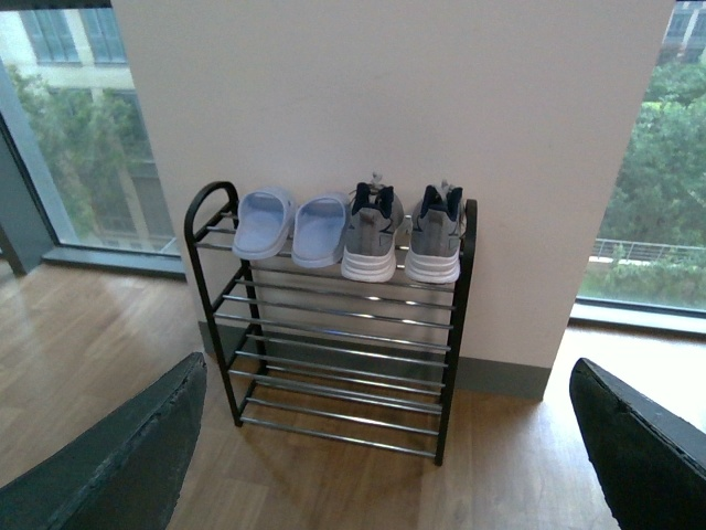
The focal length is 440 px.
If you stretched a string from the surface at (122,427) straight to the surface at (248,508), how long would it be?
Approx. 948mm
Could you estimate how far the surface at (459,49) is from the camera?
Approx. 661mm
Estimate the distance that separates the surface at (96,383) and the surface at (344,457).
Approx. 767mm
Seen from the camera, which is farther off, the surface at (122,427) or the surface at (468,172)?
The surface at (468,172)
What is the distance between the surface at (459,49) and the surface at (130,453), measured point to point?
Approx. 721mm
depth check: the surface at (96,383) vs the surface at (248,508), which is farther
The surface at (96,383)
